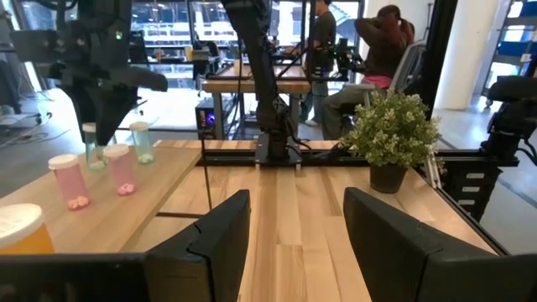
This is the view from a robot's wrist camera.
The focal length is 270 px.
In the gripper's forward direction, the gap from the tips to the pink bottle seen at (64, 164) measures 17.0 cm.
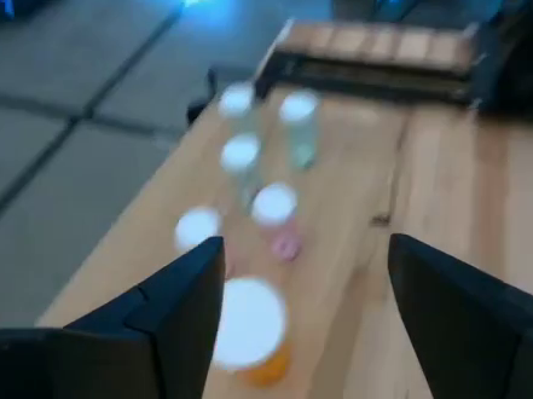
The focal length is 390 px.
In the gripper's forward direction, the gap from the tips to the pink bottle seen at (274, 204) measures 13.4 cm.
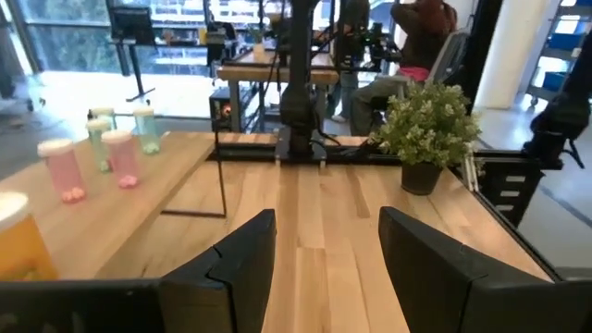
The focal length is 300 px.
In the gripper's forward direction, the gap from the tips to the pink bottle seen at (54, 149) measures 17.0 cm.
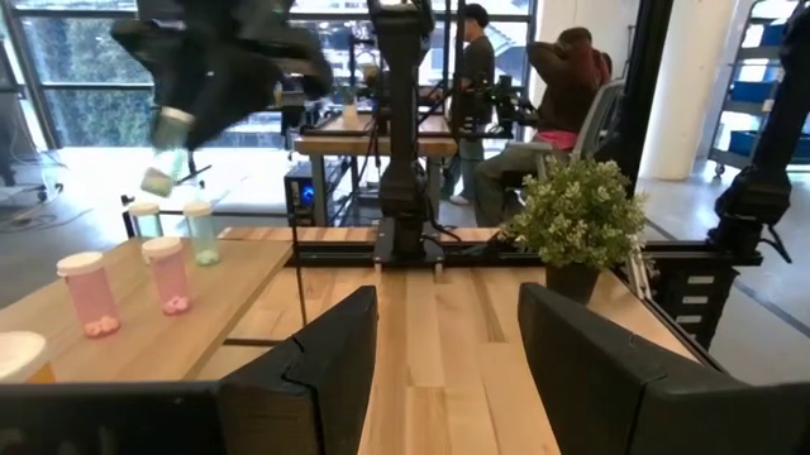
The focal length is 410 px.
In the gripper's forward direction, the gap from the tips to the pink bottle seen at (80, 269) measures 16.2 cm.
